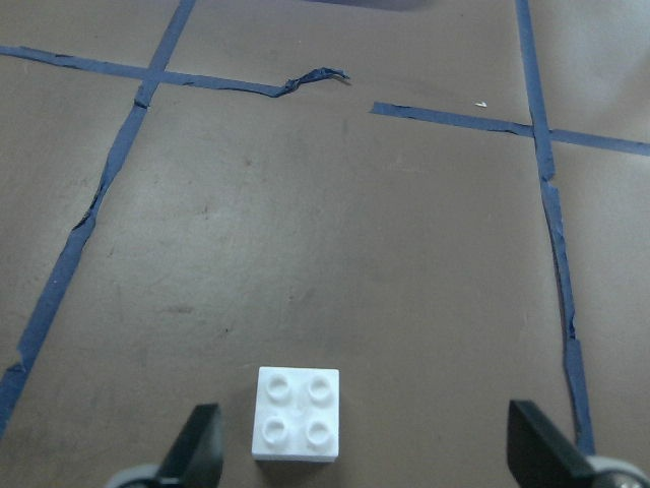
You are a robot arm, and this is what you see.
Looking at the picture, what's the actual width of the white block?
3.1 centimetres
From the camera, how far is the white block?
17.8 centimetres
